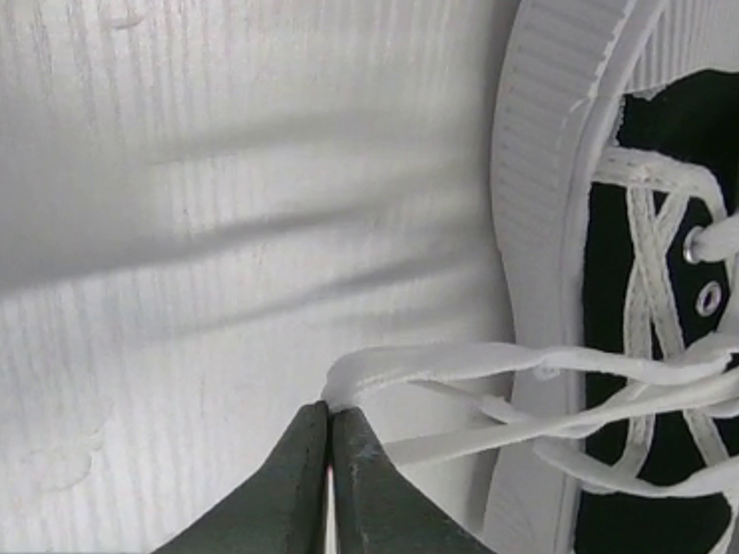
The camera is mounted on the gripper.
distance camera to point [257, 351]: 190 millimeters
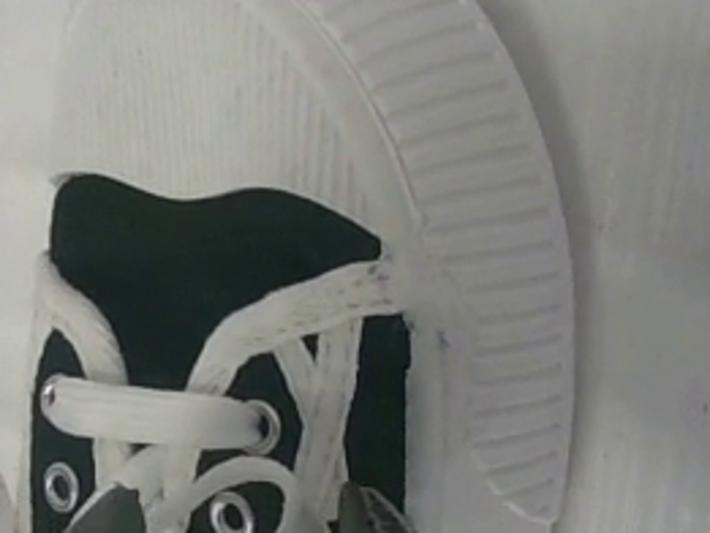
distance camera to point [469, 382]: 154 millimeters
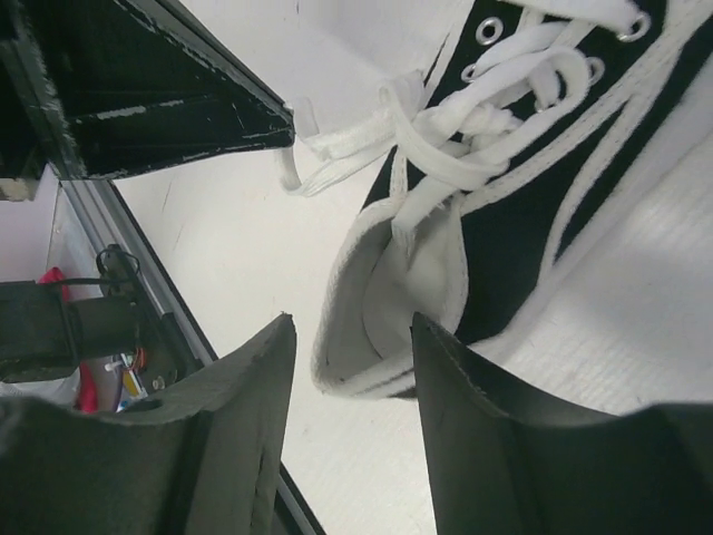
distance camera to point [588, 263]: 180 millimeters
